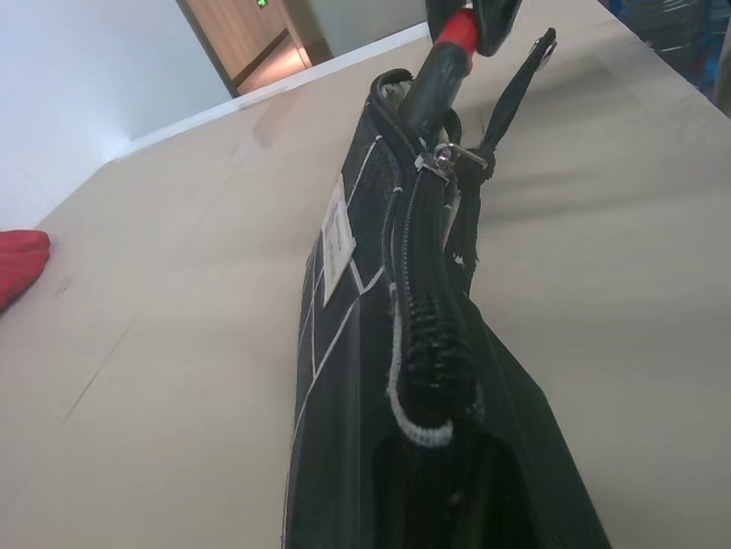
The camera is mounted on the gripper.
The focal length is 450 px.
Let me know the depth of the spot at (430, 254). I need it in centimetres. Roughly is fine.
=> 8 centimetres
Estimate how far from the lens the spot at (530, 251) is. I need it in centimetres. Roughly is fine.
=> 21 centimetres
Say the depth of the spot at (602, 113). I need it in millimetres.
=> 275 millimetres
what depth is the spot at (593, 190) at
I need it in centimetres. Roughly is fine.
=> 23 centimetres
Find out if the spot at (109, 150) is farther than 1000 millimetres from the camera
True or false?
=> False
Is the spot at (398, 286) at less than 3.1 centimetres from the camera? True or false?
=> False
